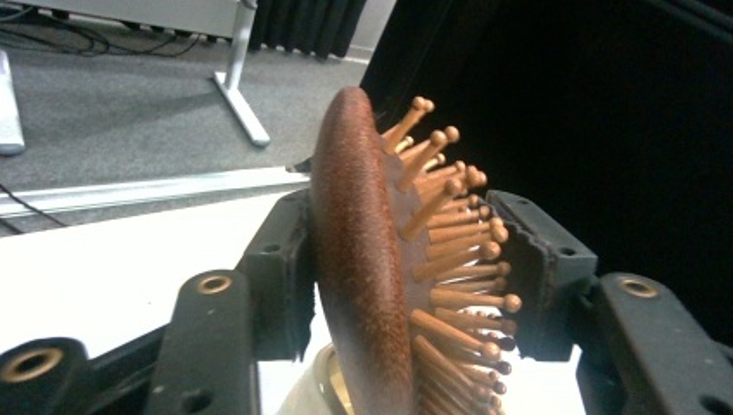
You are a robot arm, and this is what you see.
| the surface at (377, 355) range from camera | 6.8 cm. |
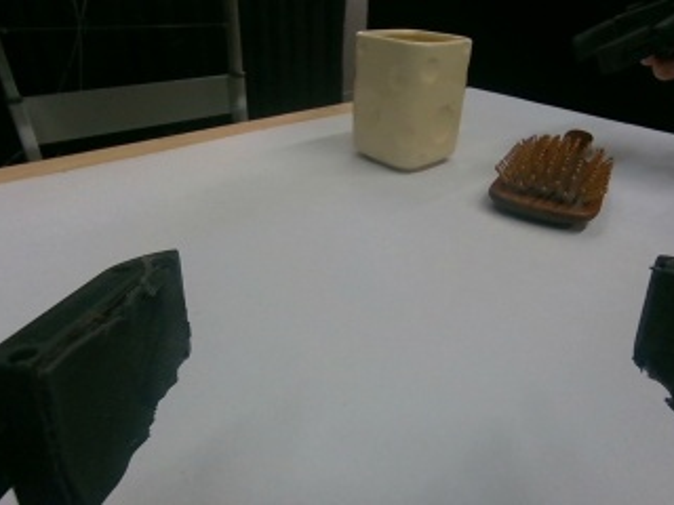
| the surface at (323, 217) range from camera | 33.2 cm. |
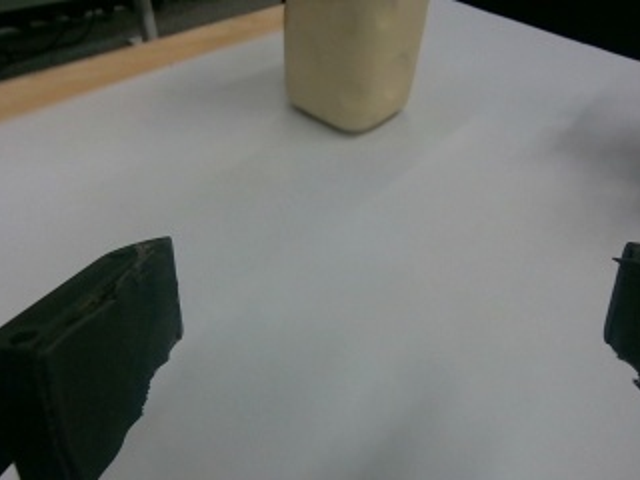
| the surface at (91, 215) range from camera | 25.1 cm. |
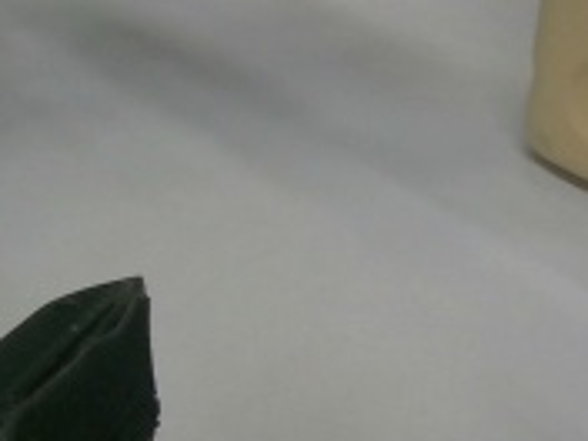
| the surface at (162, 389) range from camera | 22.6 cm. |
